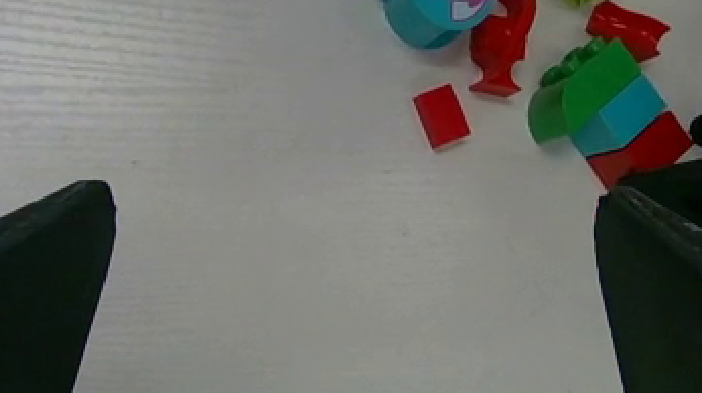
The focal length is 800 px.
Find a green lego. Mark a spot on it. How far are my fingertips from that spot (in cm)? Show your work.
Where the fingertips would meet: at (348, 201), depth ~ 14.9 cm
Green lego: at (595, 69), depth ~ 33.8 cm
Forward = object depth - fingertip depth = 33.8 - 14.9 = 18.9 cm
Right of the fingertips ~ 9.8 cm
Down from the fingertips ~ -3.5 cm
Distance = sqrt(forward**2 + right**2 + down**2) = sqrt(18.9**2 + 9.8**2 + (-3.5)**2) = 21.6 cm
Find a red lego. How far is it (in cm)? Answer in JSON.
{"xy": [500, 37], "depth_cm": 34.2}
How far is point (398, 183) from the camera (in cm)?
33.4
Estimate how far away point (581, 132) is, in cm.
34.8
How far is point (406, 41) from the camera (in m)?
0.345
